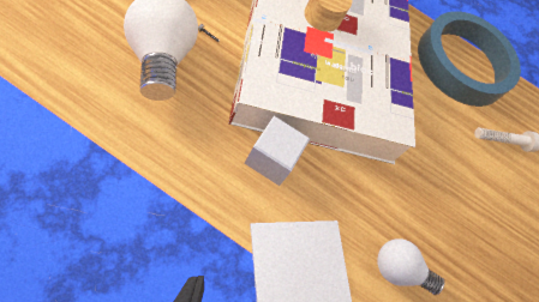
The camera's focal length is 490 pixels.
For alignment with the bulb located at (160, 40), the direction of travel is left.
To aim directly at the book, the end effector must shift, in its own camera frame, up.
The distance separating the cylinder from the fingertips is 29.4 cm.
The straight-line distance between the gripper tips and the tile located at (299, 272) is 22.0 cm.
